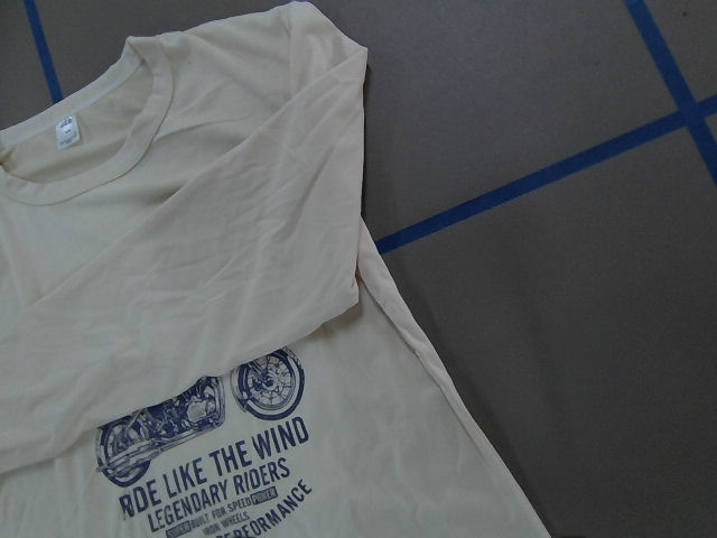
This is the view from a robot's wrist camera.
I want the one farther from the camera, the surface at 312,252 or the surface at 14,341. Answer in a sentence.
Between the surface at 312,252 and the surface at 14,341, the greater distance from the camera belongs to the surface at 14,341.
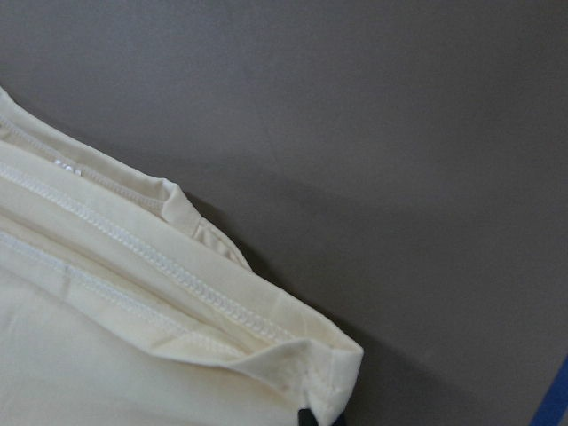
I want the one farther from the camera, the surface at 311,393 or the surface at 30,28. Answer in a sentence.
Between the surface at 311,393 and the surface at 30,28, the greater distance from the camera belongs to the surface at 30,28.
